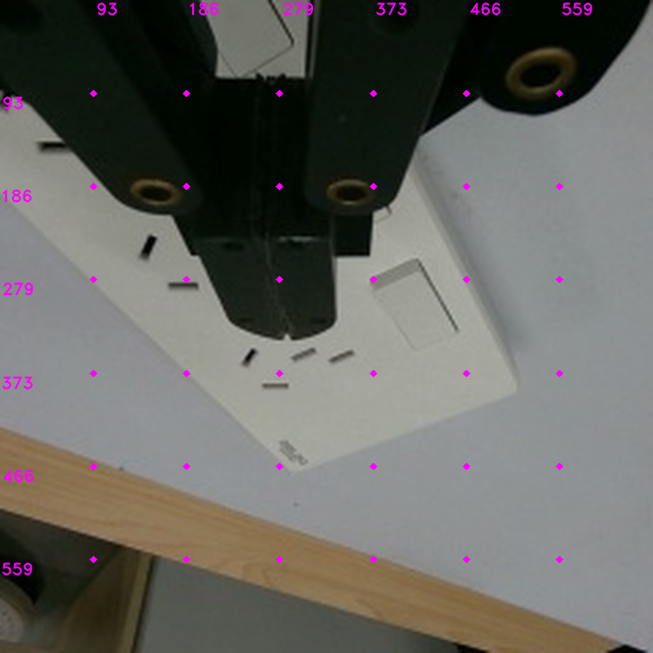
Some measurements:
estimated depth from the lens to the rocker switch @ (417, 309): 0.159 m.
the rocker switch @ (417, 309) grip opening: 0.014 m.
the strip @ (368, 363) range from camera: 0.174 m.
